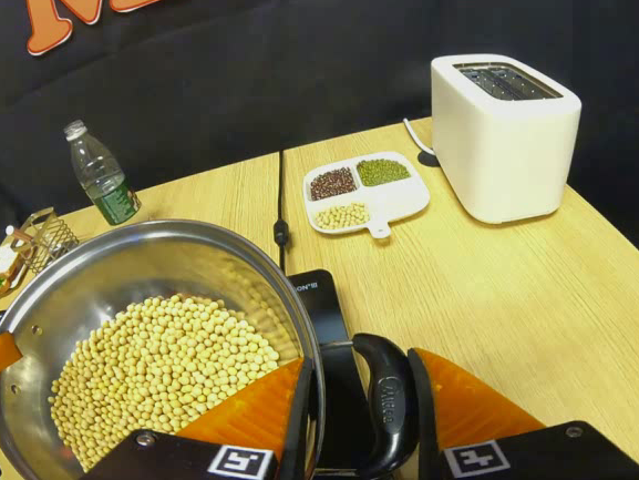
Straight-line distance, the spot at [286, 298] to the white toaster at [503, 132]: 25 cm.
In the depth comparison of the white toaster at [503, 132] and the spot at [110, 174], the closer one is the white toaster at [503, 132].
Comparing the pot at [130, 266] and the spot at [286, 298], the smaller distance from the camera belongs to the spot at [286, 298].
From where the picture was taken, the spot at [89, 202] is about 72 cm away.
